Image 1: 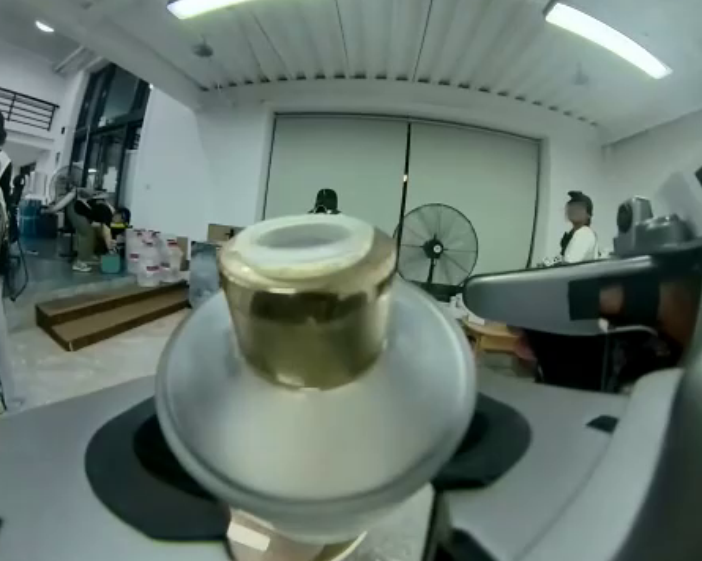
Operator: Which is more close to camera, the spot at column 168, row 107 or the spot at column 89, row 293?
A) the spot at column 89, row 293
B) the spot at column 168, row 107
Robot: A
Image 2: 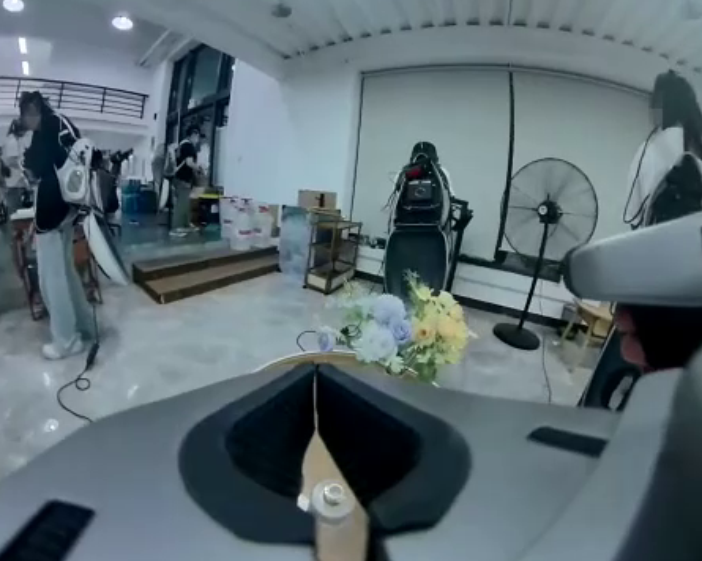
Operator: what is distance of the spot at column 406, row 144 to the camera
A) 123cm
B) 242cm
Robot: B
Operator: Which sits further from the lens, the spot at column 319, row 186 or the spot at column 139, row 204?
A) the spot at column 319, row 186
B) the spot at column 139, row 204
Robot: B
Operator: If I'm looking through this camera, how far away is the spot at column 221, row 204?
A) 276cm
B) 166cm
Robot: A
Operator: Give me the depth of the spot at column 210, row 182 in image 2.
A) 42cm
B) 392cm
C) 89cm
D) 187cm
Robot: B
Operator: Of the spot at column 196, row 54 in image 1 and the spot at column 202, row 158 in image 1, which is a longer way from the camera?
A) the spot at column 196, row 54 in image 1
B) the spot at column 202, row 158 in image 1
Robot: B
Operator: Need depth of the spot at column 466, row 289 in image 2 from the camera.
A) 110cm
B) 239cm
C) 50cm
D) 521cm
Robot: B
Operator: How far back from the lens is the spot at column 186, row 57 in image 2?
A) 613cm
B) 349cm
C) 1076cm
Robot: B
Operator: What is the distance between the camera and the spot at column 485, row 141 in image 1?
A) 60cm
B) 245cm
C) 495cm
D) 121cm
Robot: B
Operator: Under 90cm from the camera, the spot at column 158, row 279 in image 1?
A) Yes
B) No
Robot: B
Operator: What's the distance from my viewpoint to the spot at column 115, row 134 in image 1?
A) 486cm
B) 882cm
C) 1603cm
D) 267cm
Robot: D
